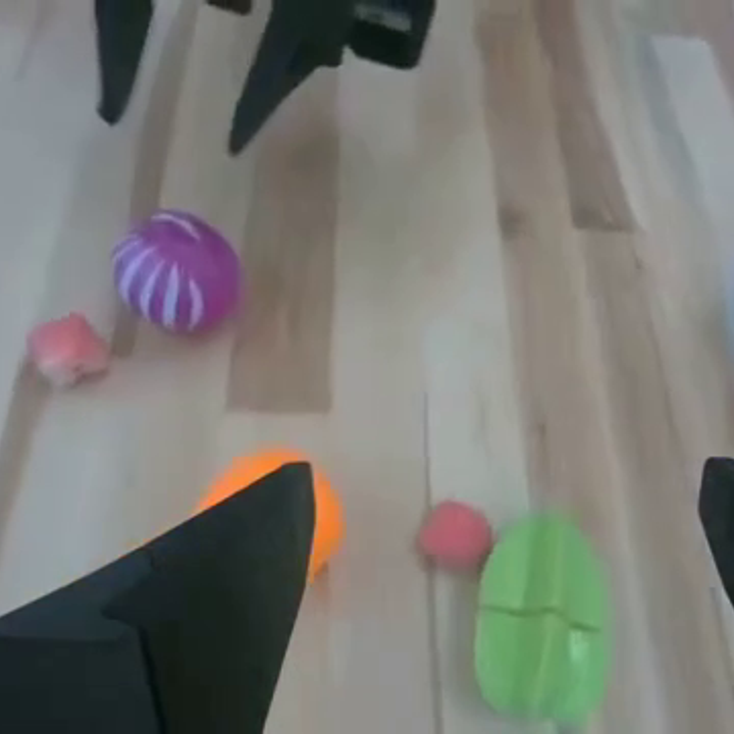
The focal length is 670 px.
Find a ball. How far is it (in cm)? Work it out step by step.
Pixel: (174, 257)
Edges: (133, 229), (222, 318)
Apparent size = sqrt((222 - 133)**2 + (318 - 229)**2) = 126 px
Real size ~ 5.0 cm
Distance from the camera = focal length * real size / apparent size = 670 * 5.0 / 126 = 26.6 cm
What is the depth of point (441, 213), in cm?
36.1
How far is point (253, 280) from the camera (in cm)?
32.2
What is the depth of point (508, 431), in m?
0.30
